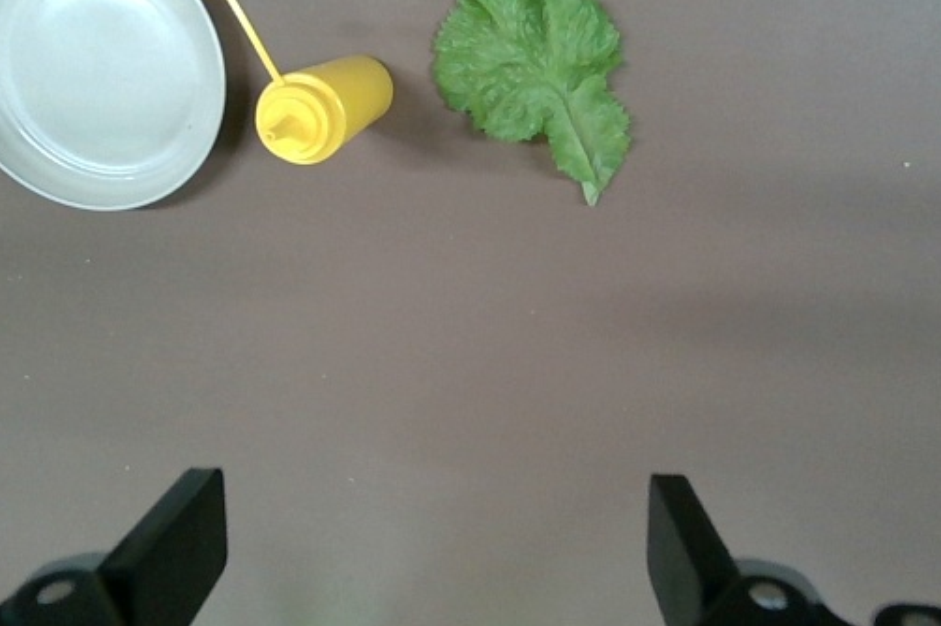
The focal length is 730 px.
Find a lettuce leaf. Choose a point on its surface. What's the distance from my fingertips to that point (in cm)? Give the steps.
Where the fingertips would meet: pixel (443, 490), depth ≈ 16.4 cm
Lettuce leaf: pixel (526, 47), depth ≈ 47.9 cm
Forward = object depth − fingertip depth = 47.9 − 16.4 = 31.5 cm
Right of the fingertips ≈ 3.4 cm
Down from the fingertips ≈ -17.9 cm
Distance = √(forward² + right² + down²) = √(31.5² + 3.4² + (-17.9)²) = 36.4 cm
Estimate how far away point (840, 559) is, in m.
0.595
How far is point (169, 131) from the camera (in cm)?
51.4
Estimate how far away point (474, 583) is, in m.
0.625
